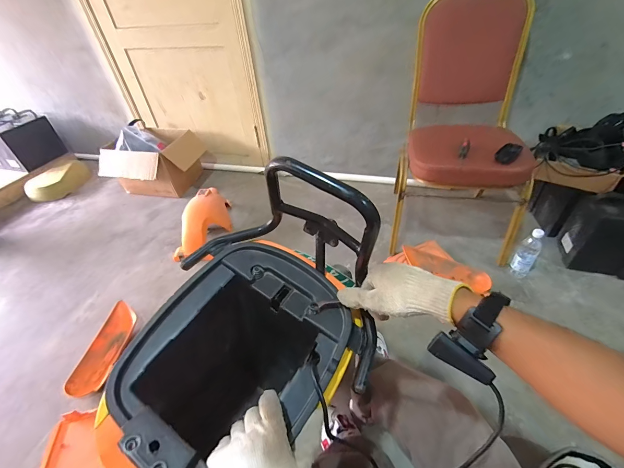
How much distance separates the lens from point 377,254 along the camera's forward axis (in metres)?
1.307

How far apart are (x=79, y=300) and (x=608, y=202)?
211.2cm

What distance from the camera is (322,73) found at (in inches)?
58.59

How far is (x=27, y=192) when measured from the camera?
182.3 cm

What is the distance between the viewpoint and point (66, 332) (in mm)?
1172

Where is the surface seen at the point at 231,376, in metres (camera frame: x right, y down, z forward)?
(-0.167, 0.296, 0.616)

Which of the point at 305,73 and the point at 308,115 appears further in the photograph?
the point at 308,115

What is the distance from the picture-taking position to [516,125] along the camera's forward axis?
140.6 cm

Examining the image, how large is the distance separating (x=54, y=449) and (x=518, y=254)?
5.450 feet

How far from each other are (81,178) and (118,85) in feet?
2.315

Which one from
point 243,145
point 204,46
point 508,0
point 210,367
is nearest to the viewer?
point 210,367

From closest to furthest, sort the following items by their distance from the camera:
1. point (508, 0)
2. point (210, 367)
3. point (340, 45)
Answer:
1. point (210, 367)
2. point (508, 0)
3. point (340, 45)

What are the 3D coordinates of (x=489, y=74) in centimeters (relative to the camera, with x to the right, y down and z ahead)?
(70.9, -63.5, 118.8)

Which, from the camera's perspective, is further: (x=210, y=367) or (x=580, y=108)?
(x=580, y=108)

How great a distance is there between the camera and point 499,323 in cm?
31.1

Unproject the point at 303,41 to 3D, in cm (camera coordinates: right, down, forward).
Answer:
(-4.0, -90.5, 139.8)

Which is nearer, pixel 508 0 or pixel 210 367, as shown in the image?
pixel 210 367

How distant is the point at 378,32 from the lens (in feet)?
4.226

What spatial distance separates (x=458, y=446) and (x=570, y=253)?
108.9 cm

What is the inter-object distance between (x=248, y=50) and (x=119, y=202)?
1179 millimetres

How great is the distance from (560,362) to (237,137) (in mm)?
1838

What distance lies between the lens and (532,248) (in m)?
1.134

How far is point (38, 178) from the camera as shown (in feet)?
6.151
